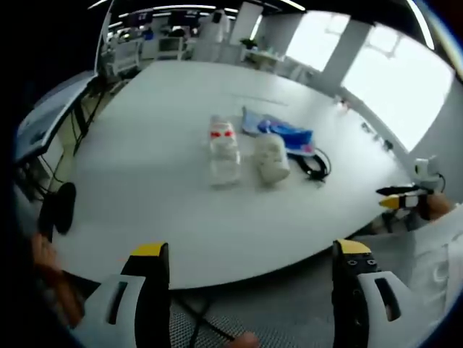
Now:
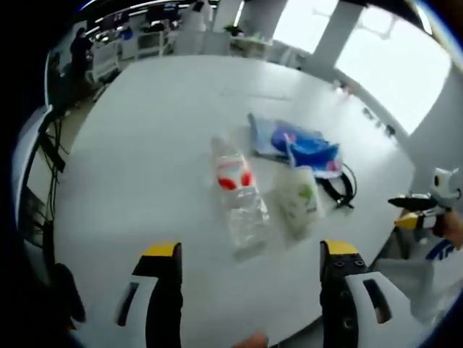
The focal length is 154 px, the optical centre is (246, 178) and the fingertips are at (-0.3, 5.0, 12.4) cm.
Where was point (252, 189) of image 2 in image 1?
[232, 140]
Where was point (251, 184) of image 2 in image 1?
[231, 136]
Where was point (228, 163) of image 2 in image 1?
[218, 124]
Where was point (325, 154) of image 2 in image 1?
[300, 137]
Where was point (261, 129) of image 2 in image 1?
[250, 117]
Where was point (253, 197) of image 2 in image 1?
[232, 146]
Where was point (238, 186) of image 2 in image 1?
[221, 135]
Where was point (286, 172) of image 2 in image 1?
[261, 138]
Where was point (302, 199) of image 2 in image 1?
[271, 153]
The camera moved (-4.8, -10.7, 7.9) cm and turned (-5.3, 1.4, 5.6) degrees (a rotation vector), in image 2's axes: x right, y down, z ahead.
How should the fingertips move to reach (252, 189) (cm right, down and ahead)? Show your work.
Match in image 1: (232, 140)
Lens distortion: small
Without the rotation = (232, 140) rotated by (5.3, -1.4, -5.6) degrees = (223, 126)
Disparity in y = 126 − 189 = -63 px
Pixels from centre = 126 − 178 = -52 px
Depth = (focal length × move down − pixels from centre × move ahead) ÷ disparity = (154 × (-10.7) − (-52) × 7.9) ÷ (-63) = (-1647.8 − (-410.8)) ÷ (-63) = -1237 ÷ (-63) = 19.6 cm
Right of the camera = (x − centre x) × depth ÷ focal length = (252 − 246) × 19.6 ÷ 154 = 0.8 cm
Down from the camera = (y − centre y) × depth ÷ focal length = (189 − 178) × 19.6 ÷ 154 = 1.4 cm
Offset = (right, down, depth) − fingertips = (0.8, 1.4, 19.6) − (-0.3, 5.0, 12.4) = (1.1, -3.6, 7.2) cm
Is that point where the fingertips would close? no
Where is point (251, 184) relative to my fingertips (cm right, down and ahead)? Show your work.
Match in image 1: (231, 136)
Lens distortion: small
Without the rotation = (231, 136) rotated by (5.3, -1.4, -5.6) degrees = (222, 122)
Disparity in y = 122 − 184 = -62 px
Pixels from centre = 122 − 178 = -56 px
Depth = (focal length × move down − pixels from centre × move ahead) ÷ disparity = (154 × (-10.7) − (-56) × 7.9) ÷ (-62) = (-1647.8 − (-442.4)) ÷ (-62) = -1205.4 ÷ (-62) = 19.4 cm
Right of the camera = (x − centre x) × depth ÷ focal length = (251 − 246) × 19.4 ÷ 154 = 0.6 cm
Down from the camera = (y − centre y) × depth ÷ focal length = (184 − 178) × 19.4 ÷ 154 = 0.8 cm
Offset = (right, down, depth) − fingertips = (0.6, 0.8, 19.4) − (-0.3, 5.0, 12.4) = (0.9, -4.2, 7.0) cm
Is that point where the fingertips would close? no
